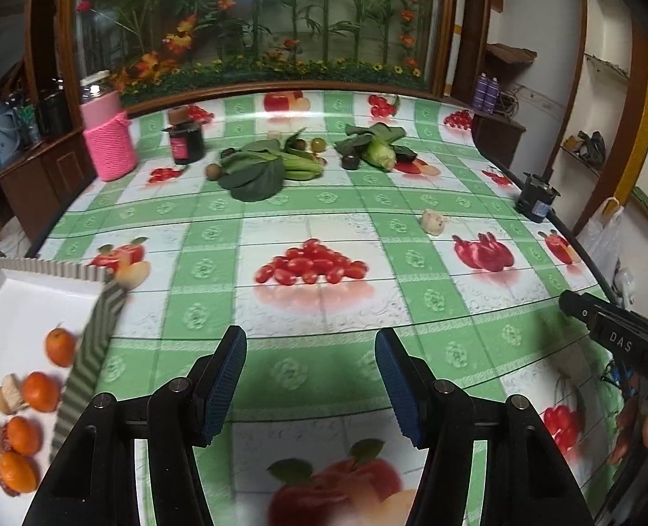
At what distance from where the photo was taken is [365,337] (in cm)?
19.3

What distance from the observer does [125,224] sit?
26.3 centimetres

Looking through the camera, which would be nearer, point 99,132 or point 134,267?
point 134,267

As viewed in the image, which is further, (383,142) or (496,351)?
(383,142)

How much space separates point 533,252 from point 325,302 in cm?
29.0

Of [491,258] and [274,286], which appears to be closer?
[274,286]

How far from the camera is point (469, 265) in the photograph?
0.257 meters

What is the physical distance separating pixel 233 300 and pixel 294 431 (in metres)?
0.111

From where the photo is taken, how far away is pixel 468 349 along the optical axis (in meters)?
0.189

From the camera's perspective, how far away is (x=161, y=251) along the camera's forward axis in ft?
0.777

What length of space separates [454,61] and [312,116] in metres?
1.334

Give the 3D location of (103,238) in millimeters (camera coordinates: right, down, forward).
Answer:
(-256, -31, 245)

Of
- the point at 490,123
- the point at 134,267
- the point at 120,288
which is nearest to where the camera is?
the point at 120,288

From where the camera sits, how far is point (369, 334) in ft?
0.640

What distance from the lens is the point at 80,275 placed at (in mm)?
170

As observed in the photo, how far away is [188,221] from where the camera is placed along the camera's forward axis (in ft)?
0.887

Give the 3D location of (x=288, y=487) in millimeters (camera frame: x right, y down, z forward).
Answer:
(-18, 125, 115)

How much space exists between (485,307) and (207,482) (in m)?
0.256

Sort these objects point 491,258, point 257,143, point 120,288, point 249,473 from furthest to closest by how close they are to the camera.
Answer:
point 257,143
point 491,258
point 120,288
point 249,473

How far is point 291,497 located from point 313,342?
0.353 ft

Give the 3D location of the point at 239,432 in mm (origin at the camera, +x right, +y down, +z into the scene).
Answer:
(-50, 102, 136)

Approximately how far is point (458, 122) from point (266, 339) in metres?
0.611

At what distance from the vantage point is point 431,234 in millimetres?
285
